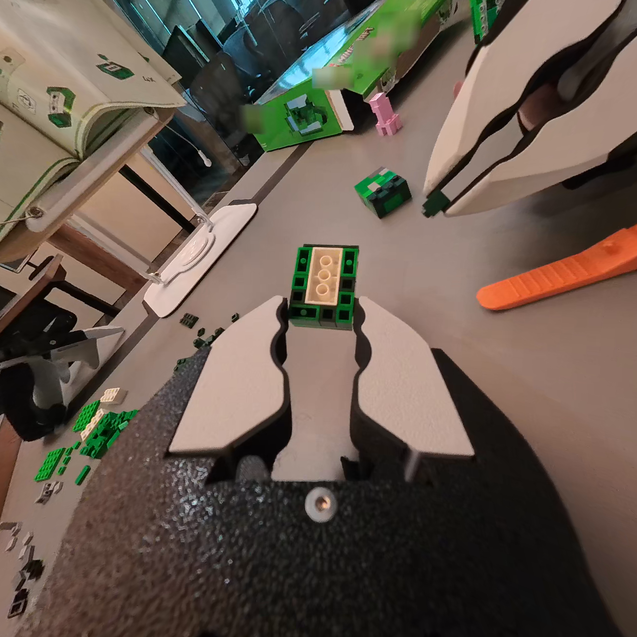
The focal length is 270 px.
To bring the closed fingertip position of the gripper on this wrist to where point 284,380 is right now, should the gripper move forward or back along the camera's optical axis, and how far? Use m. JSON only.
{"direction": "back", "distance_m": 0.063}

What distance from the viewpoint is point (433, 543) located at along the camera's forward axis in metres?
0.045

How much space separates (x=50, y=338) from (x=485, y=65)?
511 millimetres

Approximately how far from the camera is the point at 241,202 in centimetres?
48.5

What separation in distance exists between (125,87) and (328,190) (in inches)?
10.29

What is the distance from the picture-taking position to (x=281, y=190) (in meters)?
0.410

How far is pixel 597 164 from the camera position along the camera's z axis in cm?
10.3

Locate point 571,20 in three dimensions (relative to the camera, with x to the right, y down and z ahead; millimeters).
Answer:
(92, -108, 97)

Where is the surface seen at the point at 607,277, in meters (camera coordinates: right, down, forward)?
(0.131, -0.019, 0.121)

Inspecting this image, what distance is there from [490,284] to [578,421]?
0.072 m

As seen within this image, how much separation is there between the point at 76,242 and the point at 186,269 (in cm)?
213.4

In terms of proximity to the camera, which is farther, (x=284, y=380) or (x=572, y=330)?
(x=572, y=330)

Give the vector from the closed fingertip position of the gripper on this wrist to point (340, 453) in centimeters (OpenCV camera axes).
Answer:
(1.1, 8.2, 0.1)

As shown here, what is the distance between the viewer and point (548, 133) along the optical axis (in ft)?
0.339

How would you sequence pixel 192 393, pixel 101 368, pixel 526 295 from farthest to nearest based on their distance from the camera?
1. pixel 101 368
2. pixel 526 295
3. pixel 192 393

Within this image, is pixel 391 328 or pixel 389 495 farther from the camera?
pixel 391 328

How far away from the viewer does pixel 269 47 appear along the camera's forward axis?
2849 mm

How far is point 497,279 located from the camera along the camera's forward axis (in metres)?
0.150

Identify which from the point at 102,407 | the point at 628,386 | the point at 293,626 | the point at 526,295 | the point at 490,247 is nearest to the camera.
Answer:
the point at 293,626

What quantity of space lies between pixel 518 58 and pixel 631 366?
126 mm

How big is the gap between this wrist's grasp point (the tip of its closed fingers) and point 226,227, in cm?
35.7

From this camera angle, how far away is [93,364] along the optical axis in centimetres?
39.9

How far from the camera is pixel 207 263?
396 millimetres

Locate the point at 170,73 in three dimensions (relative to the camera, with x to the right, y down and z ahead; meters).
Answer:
(-0.207, -0.341, 0.373)

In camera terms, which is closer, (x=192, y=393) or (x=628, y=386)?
(x=192, y=393)

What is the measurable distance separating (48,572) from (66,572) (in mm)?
297

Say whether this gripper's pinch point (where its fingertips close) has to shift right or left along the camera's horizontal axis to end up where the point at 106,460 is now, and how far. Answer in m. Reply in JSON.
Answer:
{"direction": "left", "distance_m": 0.048}
